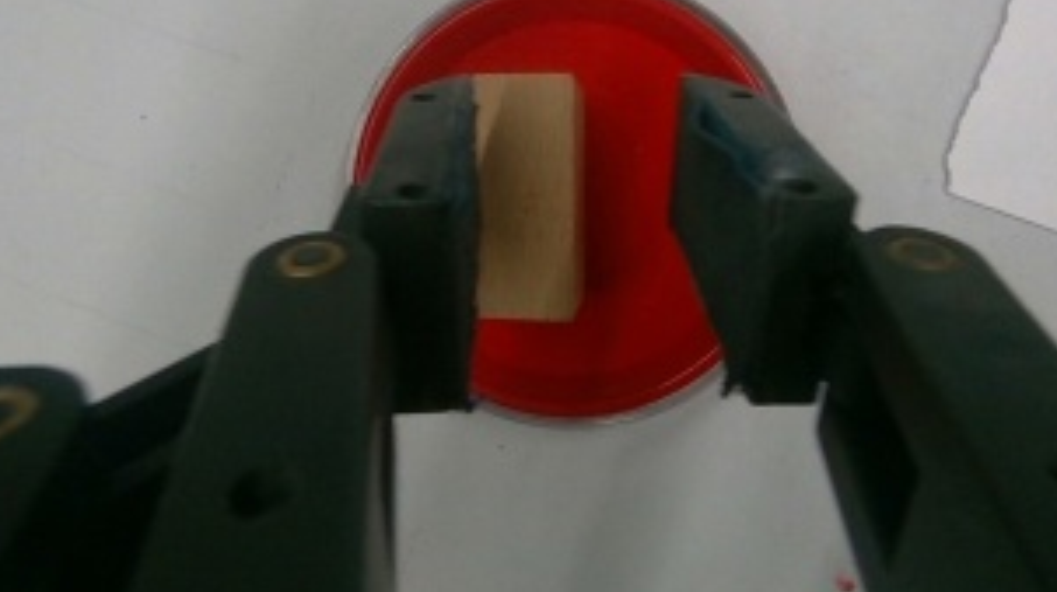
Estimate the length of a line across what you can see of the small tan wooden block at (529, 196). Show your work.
Physical size ~ 3.2 cm
Edge pixels: (527, 74), (531, 316)
Size in pixels = sqrt((531 - 527)**2 + (316 - 74)**2) = 242 px
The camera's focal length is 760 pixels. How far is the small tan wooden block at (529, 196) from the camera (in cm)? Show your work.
Distance from the camera = focal length * physical size / size in pixels = 760 * 3.2 / 242 = 10.0 cm
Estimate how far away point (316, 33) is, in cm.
15.0
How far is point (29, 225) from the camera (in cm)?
15.8
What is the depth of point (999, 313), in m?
0.06
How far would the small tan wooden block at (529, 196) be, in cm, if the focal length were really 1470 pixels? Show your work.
Distance from the camera = focal length * physical size / size in pixels = 1470 * 3.2 / 242 = 19.4 cm
